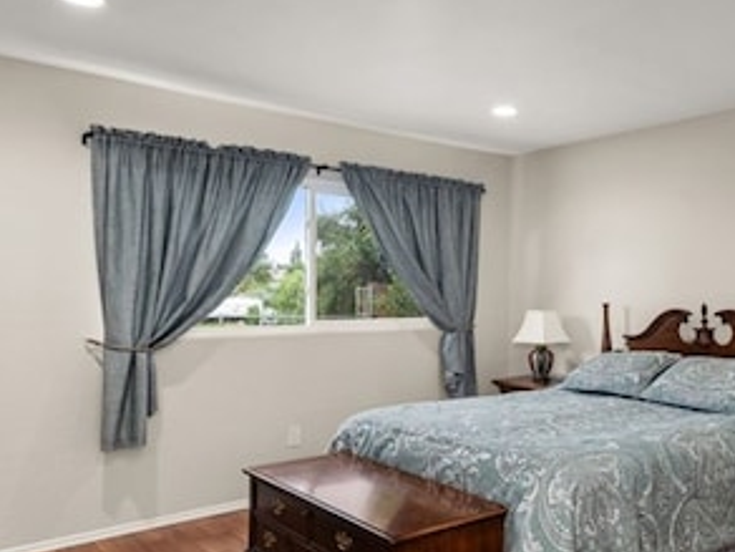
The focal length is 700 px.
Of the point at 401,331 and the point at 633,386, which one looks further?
the point at 401,331

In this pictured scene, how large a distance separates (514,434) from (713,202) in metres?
2.23

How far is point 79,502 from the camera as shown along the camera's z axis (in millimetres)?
3967

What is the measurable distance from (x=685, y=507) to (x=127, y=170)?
322 centimetres

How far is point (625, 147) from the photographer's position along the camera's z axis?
4.65m

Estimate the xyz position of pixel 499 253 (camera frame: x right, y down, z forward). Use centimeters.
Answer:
(107, -18, 547)

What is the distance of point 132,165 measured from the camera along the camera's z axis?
407 cm

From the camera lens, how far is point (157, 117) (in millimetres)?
4207

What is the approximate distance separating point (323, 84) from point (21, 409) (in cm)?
219

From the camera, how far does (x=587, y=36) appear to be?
9.75 feet

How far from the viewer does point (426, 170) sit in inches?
202

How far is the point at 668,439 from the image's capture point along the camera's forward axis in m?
2.67

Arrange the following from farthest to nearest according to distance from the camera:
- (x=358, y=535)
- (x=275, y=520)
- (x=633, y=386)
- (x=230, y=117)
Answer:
1. (x=230, y=117)
2. (x=633, y=386)
3. (x=275, y=520)
4. (x=358, y=535)

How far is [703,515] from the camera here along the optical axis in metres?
2.61

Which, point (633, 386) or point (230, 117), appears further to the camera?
point (230, 117)

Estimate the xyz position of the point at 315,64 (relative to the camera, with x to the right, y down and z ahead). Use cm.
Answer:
(-21, -101, 357)

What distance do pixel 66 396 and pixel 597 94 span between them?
3.20m

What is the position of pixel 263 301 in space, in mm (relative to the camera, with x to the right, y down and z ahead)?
(-595, 164, 4608)

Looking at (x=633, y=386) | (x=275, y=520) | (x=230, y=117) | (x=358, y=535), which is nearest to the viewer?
(x=358, y=535)

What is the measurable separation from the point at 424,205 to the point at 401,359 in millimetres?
1092

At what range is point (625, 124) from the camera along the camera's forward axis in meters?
4.42

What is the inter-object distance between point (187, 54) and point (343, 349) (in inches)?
80.6

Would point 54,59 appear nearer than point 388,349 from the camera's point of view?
Yes
